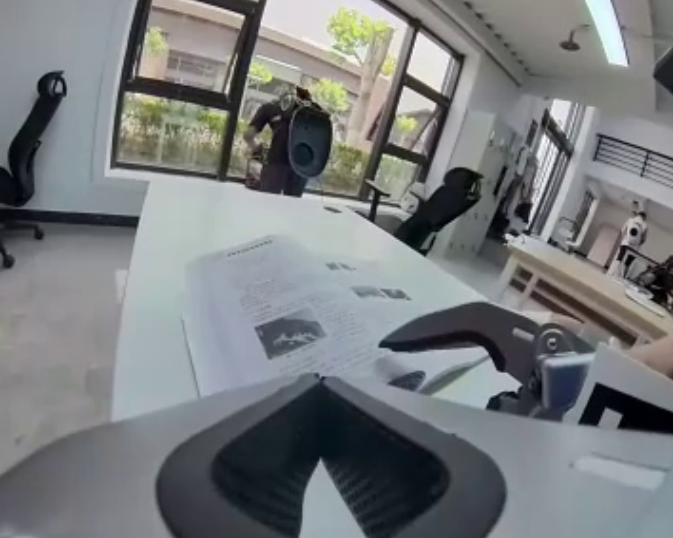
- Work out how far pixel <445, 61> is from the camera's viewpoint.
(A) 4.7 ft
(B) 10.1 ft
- B
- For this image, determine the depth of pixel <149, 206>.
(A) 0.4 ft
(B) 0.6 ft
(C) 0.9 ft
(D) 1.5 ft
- D
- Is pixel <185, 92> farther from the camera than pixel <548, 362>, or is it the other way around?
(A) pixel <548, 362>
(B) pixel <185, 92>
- B
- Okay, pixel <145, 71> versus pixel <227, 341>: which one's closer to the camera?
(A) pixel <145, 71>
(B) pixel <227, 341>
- B
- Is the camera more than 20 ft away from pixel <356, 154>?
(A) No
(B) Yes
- A
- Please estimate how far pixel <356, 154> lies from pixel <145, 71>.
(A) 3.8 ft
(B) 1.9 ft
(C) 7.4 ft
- C
